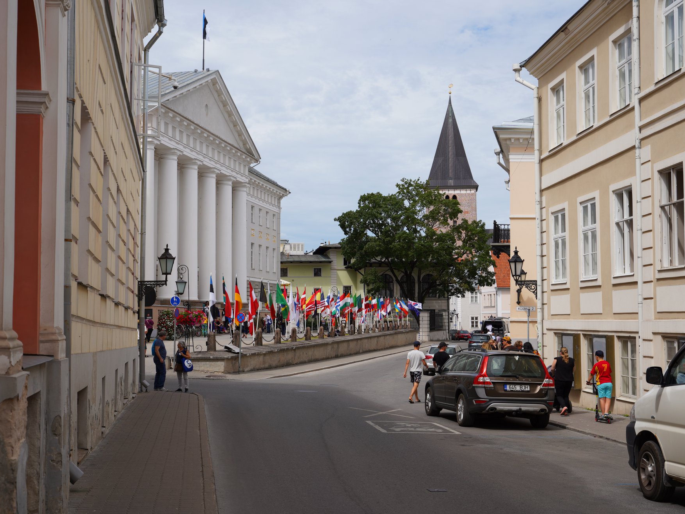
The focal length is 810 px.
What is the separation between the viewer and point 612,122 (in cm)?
1916

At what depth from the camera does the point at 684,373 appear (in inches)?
343

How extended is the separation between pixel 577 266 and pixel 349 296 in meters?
33.2

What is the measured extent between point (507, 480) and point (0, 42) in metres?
7.87

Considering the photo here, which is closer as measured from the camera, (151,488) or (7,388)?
(7,388)

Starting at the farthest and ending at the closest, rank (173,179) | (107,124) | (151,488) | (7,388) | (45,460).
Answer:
(173,179)
(107,124)
(151,488)
(45,460)
(7,388)

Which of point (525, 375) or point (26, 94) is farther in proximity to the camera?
point (525, 375)

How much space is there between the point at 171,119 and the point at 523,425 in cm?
4219

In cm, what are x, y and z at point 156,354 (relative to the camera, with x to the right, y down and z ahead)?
(-568, 299, 2483)

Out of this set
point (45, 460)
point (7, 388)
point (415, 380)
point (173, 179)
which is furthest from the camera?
point (173, 179)

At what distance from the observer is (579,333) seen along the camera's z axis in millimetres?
21262

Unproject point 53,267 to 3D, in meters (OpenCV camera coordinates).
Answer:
(-2.78, 0.10, 7.81)

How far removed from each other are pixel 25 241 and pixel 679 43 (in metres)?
13.7

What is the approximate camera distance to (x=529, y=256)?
39.1 meters

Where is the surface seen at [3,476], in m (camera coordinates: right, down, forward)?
(-2.33, 1.51, 5.60)

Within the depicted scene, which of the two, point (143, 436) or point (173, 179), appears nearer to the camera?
point (143, 436)

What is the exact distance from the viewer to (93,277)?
39.2 feet

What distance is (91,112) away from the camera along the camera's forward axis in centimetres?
1105

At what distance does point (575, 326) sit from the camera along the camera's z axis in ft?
70.2

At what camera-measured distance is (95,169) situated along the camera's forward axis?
38.7ft

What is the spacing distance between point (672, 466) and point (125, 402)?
43.7ft

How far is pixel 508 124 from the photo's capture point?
129 feet

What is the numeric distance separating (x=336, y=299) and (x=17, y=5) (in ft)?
152
